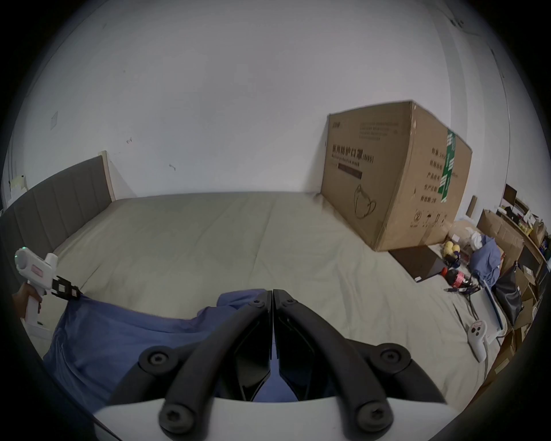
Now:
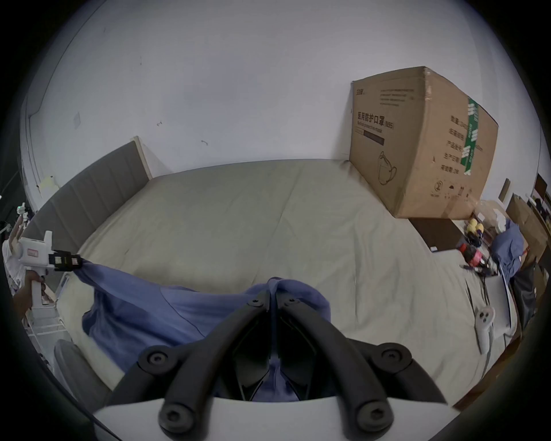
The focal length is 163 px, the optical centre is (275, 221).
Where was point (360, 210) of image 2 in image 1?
[339, 246]
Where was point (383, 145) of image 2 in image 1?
[360, 178]
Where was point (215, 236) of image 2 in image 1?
[180, 279]
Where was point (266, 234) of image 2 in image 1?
[240, 279]
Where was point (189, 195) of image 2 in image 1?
[151, 226]
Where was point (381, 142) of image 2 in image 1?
[358, 176]
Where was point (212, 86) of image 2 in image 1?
[188, 107]
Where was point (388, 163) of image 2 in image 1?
[366, 197]
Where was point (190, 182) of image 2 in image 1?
[153, 210]
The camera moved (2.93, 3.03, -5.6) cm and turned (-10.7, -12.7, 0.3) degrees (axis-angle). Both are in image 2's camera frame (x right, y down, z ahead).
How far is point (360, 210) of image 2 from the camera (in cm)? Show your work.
In image 1: (339, 246)
Lens distortion: too large to triangulate
Depth: about 50.8 cm
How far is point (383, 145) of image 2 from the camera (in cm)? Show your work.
In image 1: (360, 178)
Lens distortion: too large to triangulate
Depth: about 50.1 cm
